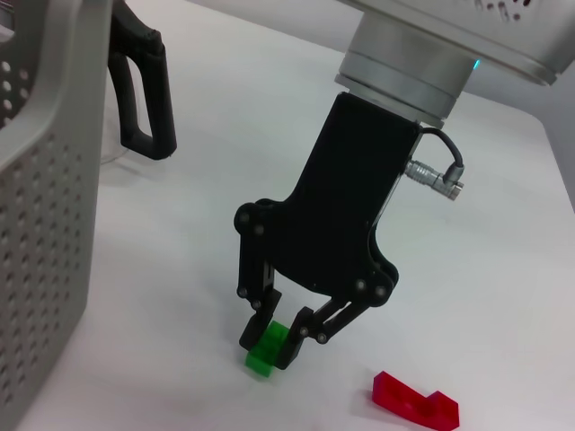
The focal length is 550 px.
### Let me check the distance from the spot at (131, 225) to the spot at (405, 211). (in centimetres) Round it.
approximately 23 cm

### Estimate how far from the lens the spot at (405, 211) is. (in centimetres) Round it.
approximately 47 cm

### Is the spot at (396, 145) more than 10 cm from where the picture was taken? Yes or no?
yes

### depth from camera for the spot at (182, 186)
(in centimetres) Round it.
approximately 42 cm

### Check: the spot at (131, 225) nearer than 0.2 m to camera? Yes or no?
no

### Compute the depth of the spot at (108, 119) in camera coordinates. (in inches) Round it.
approximately 18 in

